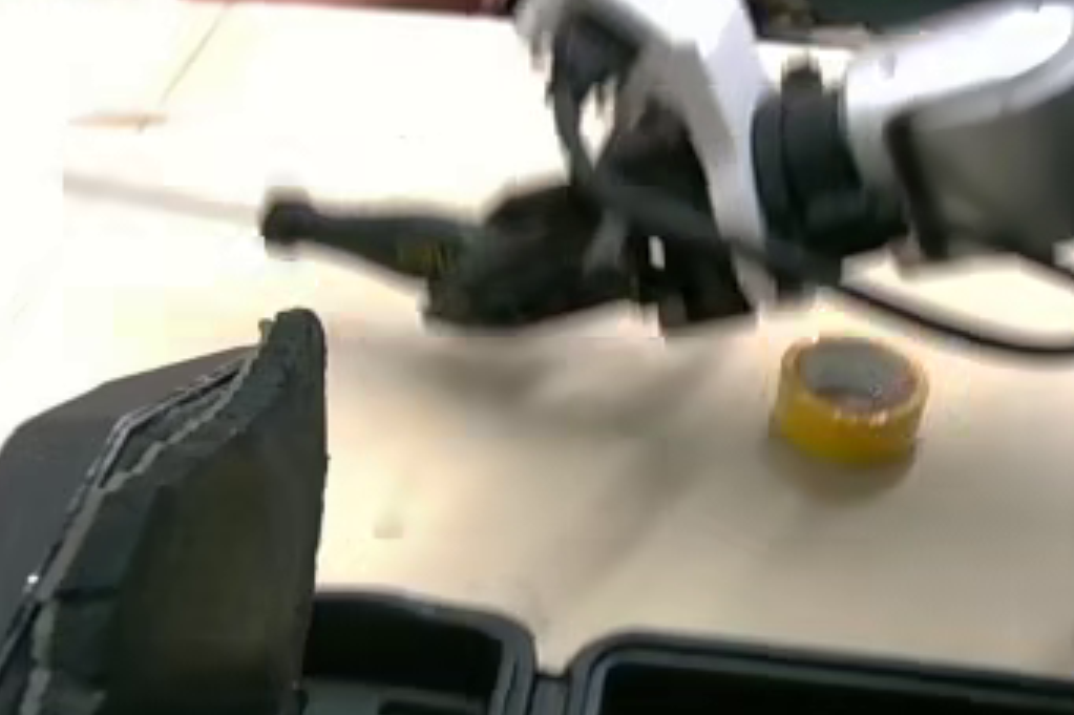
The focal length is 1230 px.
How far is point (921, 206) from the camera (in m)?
0.323
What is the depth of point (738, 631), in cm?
33.3
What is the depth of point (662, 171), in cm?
34.1
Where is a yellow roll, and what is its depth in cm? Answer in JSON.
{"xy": [855, 398], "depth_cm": 38.3}
